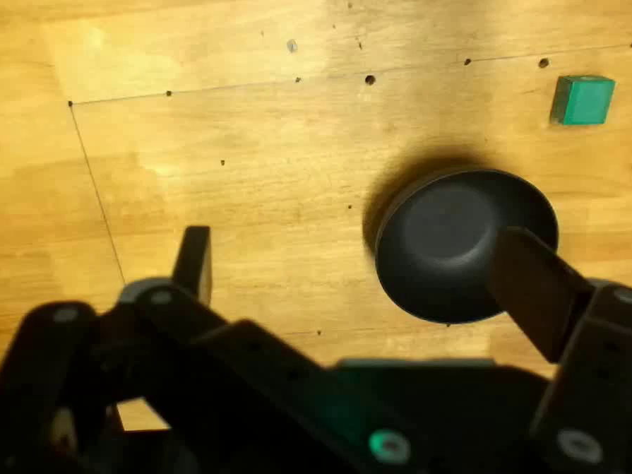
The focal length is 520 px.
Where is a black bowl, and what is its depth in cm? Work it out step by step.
Location: (445, 222)
Endpoints: (400, 308), (517, 176)
Apparent size = sqrt((517 - 400)^2 + (308 - 176)^2) = 176 px
True size ≈ 16.6 cm
Distance = focal length * true size / apparent size = 520 * 16.6 / 176 = 49.0 cm
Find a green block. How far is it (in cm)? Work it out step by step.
Location: (587, 102)
Endpoints: (582, 75), (582, 125)
Apparent size = 125 - 75 = 50 px
True size ≈ 4.5 cm
Distance = focal length * true size / apparent size = 520 * 4.5 / 50 = 46.8 cm
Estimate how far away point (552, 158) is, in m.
0.510
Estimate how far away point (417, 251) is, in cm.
53.7
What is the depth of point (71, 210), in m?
0.566
